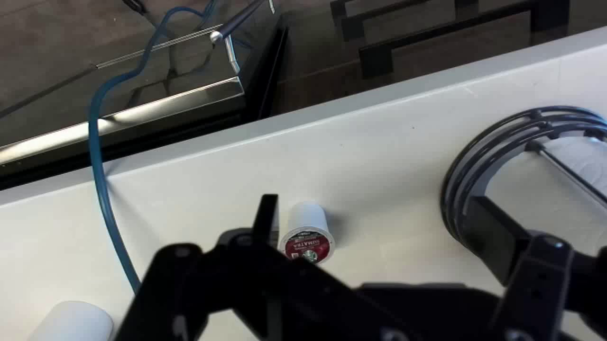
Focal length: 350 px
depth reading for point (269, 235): 12.8 centimeters
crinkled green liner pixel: no crinkled green liner in view
